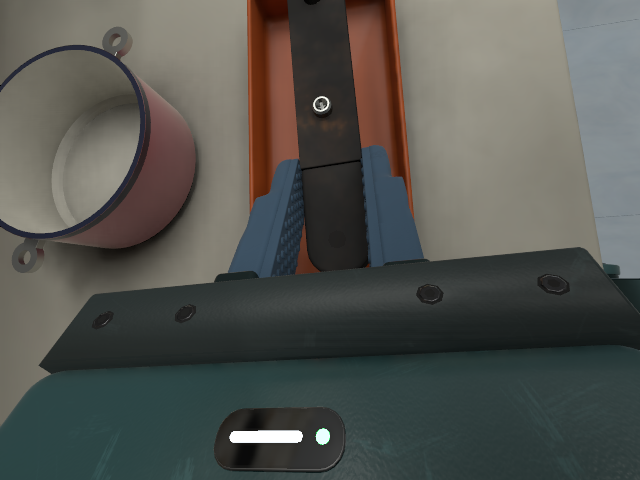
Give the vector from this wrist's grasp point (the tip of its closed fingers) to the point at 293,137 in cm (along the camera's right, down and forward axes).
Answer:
(-2.4, -3.6, 6.2)

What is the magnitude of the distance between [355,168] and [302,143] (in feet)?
0.091

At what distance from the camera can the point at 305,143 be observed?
5.70 inches

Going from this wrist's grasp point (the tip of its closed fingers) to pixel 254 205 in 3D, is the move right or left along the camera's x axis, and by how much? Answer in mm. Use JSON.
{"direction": "left", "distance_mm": 31}

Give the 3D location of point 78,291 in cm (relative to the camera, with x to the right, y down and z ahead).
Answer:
(-17.3, 3.7, 22.7)

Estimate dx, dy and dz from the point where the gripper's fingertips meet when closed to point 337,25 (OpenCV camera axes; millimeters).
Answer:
(2, -70, 1)

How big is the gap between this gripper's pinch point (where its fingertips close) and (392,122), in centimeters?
7.6

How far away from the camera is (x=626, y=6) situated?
3.195 ft

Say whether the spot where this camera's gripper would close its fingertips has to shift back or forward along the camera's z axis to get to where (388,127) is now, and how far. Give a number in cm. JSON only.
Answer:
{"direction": "forward", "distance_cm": 5.1}

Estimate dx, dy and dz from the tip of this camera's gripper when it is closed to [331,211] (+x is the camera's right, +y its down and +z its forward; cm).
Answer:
(-0.1, 2.0, -1.1)

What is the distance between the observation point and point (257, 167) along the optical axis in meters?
0.190

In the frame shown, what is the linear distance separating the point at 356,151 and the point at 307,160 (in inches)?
0.88

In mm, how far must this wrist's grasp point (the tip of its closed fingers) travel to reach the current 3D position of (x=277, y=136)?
82

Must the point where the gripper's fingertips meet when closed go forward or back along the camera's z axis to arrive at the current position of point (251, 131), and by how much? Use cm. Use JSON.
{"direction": "forward", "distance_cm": 3.7}

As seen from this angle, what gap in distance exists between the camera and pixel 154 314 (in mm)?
70

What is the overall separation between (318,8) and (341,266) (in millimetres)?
125

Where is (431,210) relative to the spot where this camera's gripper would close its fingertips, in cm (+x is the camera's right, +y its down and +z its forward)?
(6.1, 1.4, 4.3)

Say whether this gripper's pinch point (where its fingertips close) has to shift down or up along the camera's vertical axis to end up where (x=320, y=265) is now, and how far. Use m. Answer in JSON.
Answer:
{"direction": "down", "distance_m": 0.043}

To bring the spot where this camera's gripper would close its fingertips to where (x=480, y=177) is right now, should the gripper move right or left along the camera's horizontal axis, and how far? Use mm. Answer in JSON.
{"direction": "right", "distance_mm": 90}

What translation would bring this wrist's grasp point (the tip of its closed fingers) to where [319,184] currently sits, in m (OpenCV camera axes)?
(-0.006, 0.007, -0.009)
